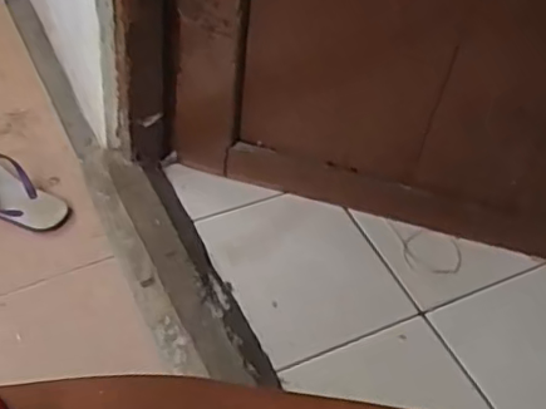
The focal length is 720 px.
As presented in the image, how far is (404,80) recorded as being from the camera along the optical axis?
1155mm

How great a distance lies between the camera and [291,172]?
4.084 ft

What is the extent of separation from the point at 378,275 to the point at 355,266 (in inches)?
1.52

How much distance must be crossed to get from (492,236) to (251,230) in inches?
16.22

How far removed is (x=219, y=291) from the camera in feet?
3.684

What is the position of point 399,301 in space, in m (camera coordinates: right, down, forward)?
(0.199, 0.153, 1.138)

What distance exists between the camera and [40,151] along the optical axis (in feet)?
4.362

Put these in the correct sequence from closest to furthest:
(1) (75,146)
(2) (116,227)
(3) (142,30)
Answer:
(3) (142,30)
(2) (116,227)
(1) (75,146)

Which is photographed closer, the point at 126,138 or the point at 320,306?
the point at 320,306

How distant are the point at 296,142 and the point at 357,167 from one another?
0.360ft

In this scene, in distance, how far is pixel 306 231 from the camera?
121.3 centimetres

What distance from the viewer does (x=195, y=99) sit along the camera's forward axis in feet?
3.946

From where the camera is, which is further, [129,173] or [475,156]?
[129,173]

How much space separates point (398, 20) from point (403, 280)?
0.412m

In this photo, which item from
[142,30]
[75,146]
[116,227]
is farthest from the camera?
[75,146]

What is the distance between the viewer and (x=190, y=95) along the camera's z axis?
3.928 ft

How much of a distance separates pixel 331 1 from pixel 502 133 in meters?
0.326

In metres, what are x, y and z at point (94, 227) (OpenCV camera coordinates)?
(-0.304, 0.040, 1.210)

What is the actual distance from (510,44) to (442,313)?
424 millimetres

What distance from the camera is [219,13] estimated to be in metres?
1.056

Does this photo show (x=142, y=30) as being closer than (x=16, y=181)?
Yes

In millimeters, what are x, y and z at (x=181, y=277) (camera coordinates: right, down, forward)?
(-144, 115, 1120)

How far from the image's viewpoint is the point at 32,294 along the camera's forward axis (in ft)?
3.705
